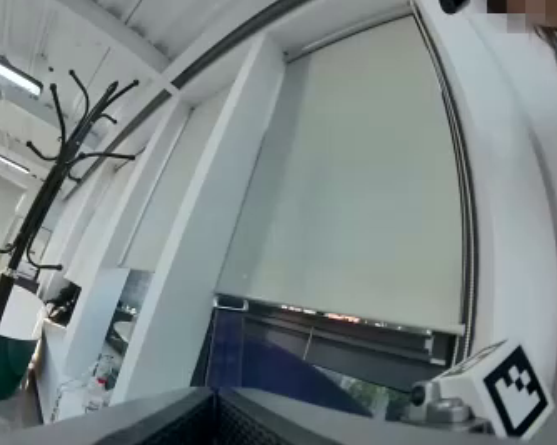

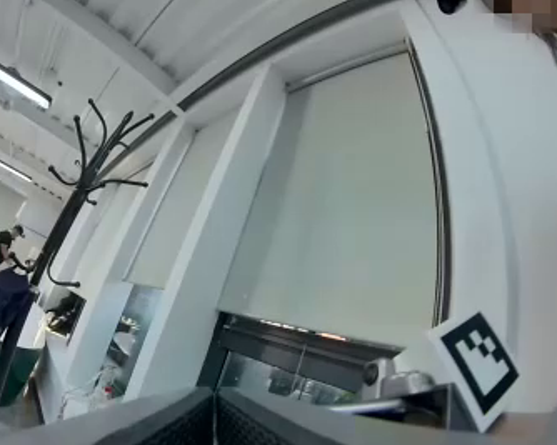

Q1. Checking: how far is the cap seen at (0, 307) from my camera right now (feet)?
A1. From the viewpoint of this photo, the cap seen at (0, 307) is 1.3 ft away.

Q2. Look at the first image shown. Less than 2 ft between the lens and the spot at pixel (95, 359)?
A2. No

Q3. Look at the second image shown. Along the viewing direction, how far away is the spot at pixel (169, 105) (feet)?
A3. From the lens, the spot at pixel (169, 105) is about 6.7 ft away.

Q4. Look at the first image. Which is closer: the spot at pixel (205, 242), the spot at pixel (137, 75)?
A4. For the spot at pixel (205, 242) versus the spot at pixel (137, 75), closer to the camera is the spot at pixel (205, 242).

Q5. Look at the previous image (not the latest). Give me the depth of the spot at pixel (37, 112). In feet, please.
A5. The camera is separated from the spot at pixel (37, 112) by 7.6 ft.

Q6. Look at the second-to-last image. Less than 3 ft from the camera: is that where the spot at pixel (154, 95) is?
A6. No

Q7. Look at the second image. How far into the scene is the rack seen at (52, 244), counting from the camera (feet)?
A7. The camera sees the rack seen at (52, 244) at a depth of 2.0 ft.

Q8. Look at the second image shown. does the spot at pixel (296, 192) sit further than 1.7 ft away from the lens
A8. Yes

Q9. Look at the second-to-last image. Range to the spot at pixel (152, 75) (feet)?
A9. Seen from the camera, the spot at pixel (152, 75) lies at a depth of 6.0 ft.

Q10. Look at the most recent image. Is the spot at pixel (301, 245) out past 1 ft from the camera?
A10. Yes

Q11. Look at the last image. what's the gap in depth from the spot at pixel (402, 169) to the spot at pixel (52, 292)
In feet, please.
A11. The front-to-back separation from the spot at pixel (402, 169) back to the spot at pixel (52, 292) is 3.9 ft.

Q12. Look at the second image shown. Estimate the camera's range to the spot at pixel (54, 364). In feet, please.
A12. The camera depth at the spot at pixel (54, 364) is 3.7 ft.

